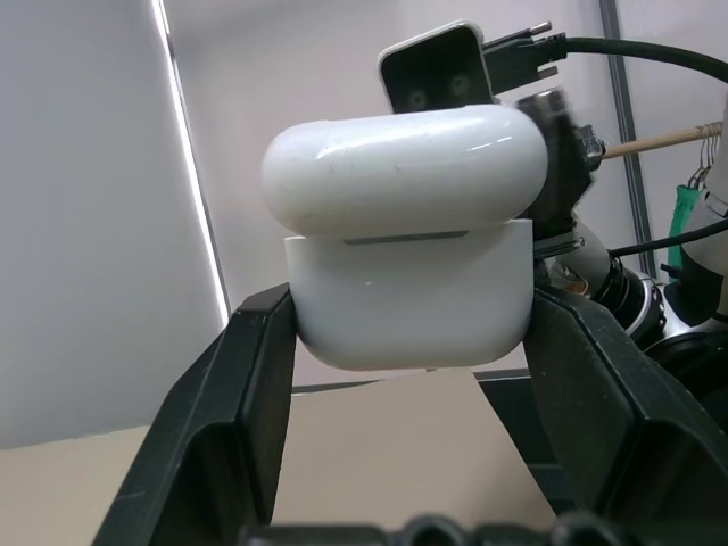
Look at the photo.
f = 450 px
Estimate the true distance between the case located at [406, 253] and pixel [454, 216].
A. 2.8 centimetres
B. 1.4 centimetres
B. 1.4 centimetres
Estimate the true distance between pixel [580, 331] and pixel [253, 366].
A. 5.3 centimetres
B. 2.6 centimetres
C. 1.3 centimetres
A. 5.3 centimetres
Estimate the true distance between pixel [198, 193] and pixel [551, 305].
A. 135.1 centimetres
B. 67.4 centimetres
A. 135.1 centimetres
